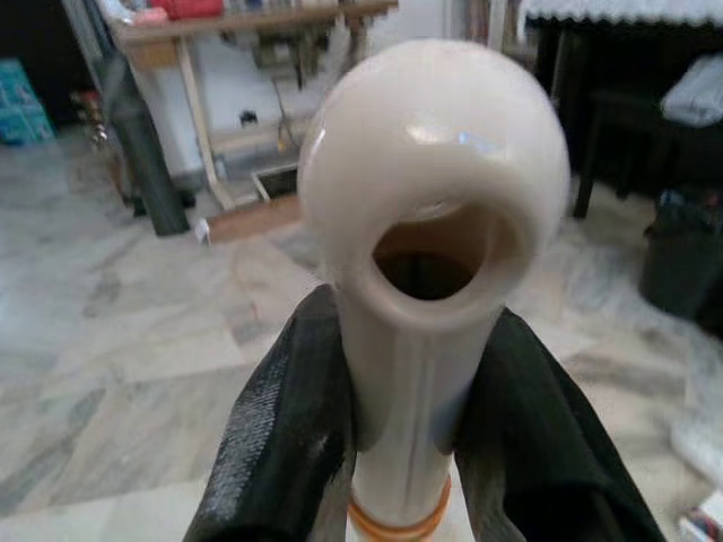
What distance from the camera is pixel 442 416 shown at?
7.1 centimetres

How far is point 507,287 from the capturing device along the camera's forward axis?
0.06 metres

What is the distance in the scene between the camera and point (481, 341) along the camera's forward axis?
0.209 ft

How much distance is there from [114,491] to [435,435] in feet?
3.40

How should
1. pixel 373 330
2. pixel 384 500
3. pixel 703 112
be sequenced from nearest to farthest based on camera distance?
pixel 373 330 → pixel 384 500 → pixel 703 112

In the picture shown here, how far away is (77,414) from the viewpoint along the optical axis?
1.04 metres

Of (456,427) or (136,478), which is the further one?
(136,478)

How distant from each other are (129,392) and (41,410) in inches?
7.65

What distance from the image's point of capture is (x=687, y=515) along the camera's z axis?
2.594ft

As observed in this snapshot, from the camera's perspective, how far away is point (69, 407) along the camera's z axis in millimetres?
1063

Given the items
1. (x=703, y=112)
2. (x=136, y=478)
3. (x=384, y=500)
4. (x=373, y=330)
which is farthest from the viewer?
(x=703, y=112)

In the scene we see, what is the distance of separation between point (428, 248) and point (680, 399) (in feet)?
3.78

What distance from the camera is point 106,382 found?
112.0 cm

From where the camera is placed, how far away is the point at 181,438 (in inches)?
38.19

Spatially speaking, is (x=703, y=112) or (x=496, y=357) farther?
(x=703, y=112)

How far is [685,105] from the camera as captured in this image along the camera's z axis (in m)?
1.18

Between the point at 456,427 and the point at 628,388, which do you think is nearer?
the point at 456,427

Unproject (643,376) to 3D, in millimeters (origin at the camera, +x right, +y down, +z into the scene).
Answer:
(604, 244, 1032)

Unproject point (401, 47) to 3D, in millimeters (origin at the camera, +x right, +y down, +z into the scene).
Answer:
(4, -30, 63)

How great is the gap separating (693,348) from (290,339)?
50.97 inches

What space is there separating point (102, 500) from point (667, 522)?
39.76 inches

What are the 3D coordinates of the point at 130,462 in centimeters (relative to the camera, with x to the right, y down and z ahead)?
(-48.7, 39.7, 93.4)
